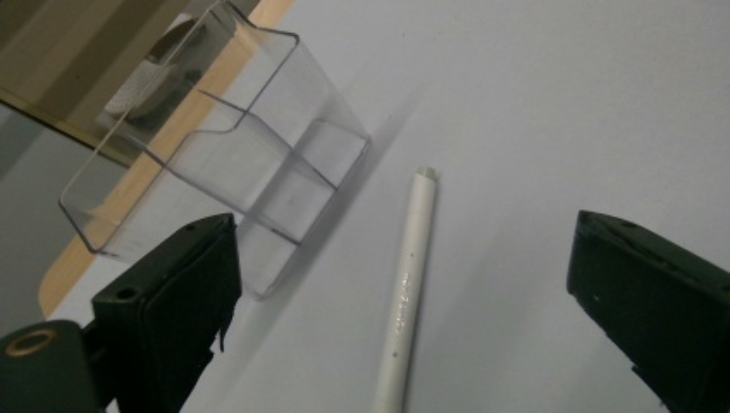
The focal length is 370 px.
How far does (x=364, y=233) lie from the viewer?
0.22 m

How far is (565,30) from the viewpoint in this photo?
0.708ft

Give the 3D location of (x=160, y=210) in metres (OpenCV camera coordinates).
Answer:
(-0.089, 0.002, 0.162)

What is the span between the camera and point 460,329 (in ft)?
0.57

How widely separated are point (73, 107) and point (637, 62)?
4.560 feet

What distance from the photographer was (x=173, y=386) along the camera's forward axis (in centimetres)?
6.4

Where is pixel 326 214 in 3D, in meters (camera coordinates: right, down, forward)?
(-0.024, 0.005, 0.236)

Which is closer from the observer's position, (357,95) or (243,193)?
(243,193)

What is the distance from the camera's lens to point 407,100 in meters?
0.25

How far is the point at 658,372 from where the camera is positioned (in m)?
0.07

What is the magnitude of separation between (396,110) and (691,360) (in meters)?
0.21

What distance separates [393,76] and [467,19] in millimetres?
62

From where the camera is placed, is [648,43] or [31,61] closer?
[648,43]

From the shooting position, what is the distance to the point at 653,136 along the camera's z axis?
171mm

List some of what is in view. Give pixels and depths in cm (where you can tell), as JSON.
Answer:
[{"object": "clear box", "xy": [214, 162]}, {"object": "white pen", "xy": [407, 284], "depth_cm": 18.7}]

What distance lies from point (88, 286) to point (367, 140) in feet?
0.88

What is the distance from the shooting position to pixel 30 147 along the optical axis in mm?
1056

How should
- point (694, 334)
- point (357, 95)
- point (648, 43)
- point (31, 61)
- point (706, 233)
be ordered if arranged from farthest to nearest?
point (31, 61) > point (357, 95) > point (648, 43) > point (706, 233) > point (694, 334)
